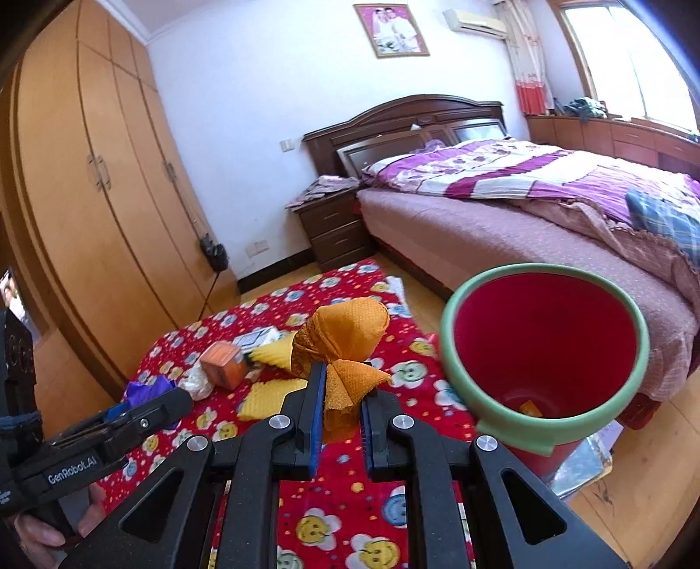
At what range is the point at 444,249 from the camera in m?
0.972

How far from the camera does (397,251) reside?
4.877 feet

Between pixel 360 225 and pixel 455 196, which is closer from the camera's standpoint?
pixel 455 196

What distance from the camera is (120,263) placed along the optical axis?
646 millimetres

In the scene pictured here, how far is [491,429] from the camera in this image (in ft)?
0.606

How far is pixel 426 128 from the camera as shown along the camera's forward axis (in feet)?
6.123

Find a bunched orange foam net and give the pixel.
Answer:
(346,333)

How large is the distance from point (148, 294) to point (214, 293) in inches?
27.20

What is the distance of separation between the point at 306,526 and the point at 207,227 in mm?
1983

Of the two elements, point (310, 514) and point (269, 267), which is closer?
point (310, 514)

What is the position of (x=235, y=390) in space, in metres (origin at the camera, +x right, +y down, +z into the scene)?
(-0.147, 0.123, 0.330)

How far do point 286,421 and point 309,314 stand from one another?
0.362 metres

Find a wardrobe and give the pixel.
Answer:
(88, 197)

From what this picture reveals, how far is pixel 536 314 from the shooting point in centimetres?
31.9

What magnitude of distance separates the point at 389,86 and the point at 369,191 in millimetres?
1081

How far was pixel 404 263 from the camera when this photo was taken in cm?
148.7

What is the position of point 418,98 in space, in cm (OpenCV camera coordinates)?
(64.0, -171.3, 177.7)

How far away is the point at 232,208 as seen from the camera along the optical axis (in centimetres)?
183.7

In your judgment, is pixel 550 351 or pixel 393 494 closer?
pixel 393 494
